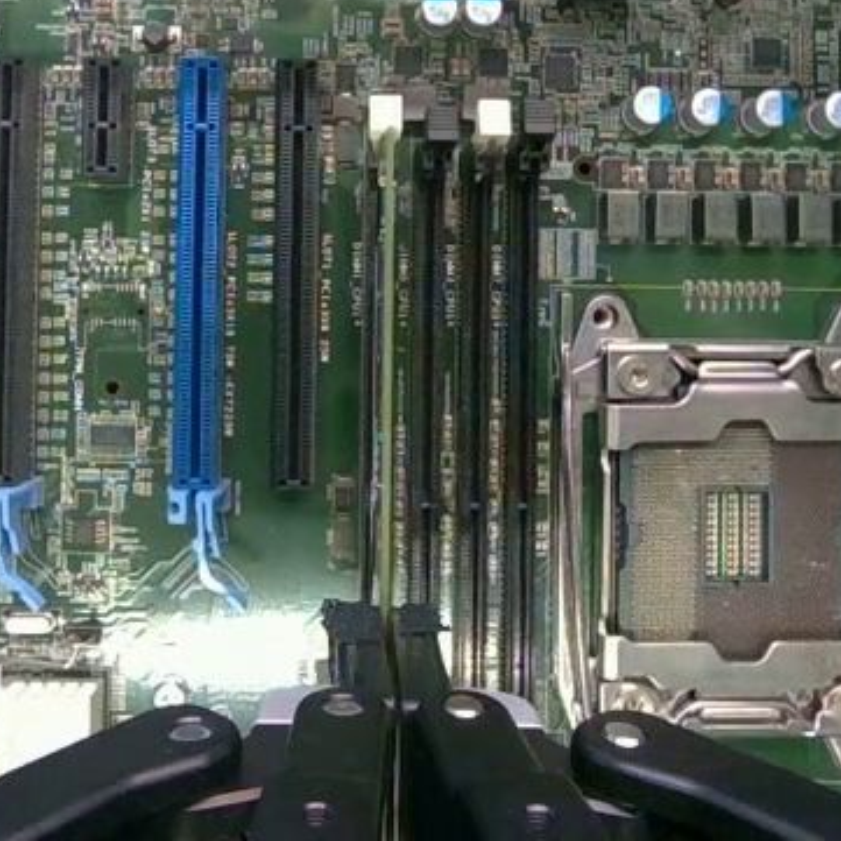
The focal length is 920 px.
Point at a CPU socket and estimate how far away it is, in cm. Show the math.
Pixel: (751, 571)
Edges: (746, 730), (753, 344)
Span in the image = sqrt((753 - 746)**2 + (730 - 344)**2) = 386 px
Real span ~ 8.2 cm
Distance = focal length * real span / span in the image = 920 * 8.2 / 386 = 19.5 cm
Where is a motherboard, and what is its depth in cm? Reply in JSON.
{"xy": [229, 259], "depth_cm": 20.0}
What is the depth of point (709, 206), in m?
0.20
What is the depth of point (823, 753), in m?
0.20
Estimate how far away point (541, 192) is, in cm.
20.1
